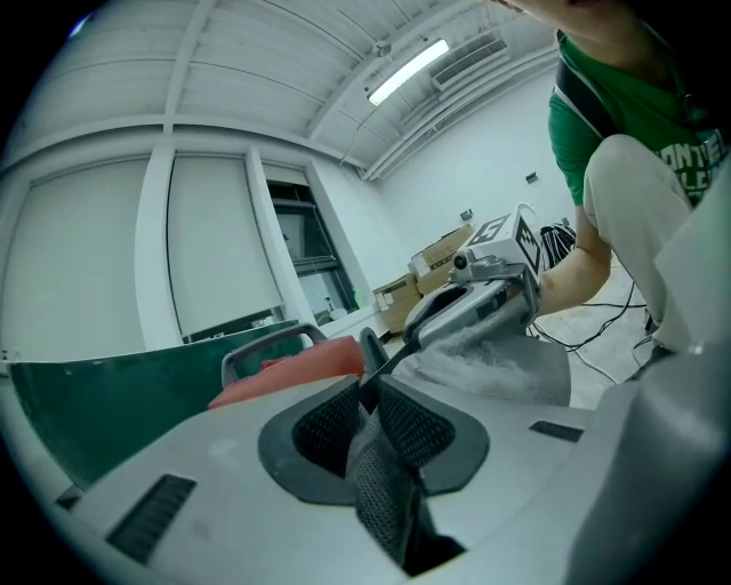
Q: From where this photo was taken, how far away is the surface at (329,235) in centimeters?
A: 206 cm from the camera.
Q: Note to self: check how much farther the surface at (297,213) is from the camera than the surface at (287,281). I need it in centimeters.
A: 67 cm more distance.
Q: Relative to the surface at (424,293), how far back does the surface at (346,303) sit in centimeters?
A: Just about 70 cm.
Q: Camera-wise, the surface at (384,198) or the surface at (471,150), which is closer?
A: The surface at (471,150) is nearer.
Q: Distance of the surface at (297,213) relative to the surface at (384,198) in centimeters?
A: They're about 179 cm apart.
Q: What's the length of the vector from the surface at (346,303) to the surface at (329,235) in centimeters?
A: approx 87 cm
